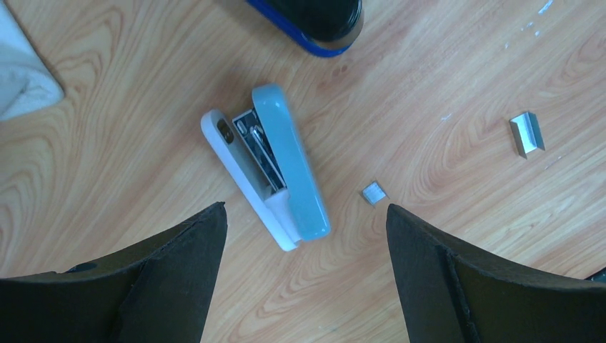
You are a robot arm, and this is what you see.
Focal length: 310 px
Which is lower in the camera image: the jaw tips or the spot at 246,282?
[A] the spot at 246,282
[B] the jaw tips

A

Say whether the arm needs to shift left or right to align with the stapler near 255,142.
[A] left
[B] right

A

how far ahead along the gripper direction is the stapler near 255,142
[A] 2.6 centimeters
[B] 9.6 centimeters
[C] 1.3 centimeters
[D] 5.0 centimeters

D

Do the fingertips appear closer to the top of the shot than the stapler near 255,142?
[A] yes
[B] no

B

